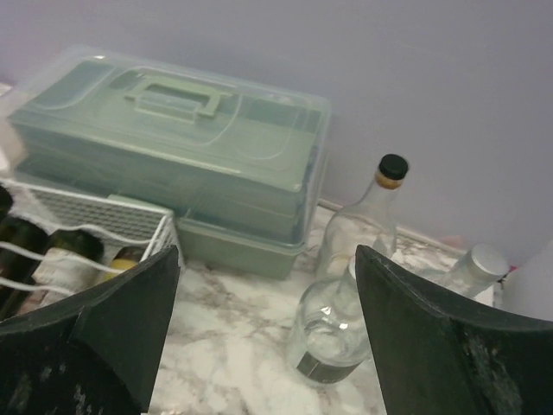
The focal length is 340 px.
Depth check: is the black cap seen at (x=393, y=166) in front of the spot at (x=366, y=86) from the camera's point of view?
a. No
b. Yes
b
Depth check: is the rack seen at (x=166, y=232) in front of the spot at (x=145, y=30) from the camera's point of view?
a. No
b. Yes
b
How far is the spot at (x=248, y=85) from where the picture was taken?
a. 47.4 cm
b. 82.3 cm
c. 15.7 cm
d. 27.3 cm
a
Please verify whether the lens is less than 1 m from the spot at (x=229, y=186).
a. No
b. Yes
b
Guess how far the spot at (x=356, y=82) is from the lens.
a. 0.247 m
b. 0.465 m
b
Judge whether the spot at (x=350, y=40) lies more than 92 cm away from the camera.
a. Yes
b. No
b
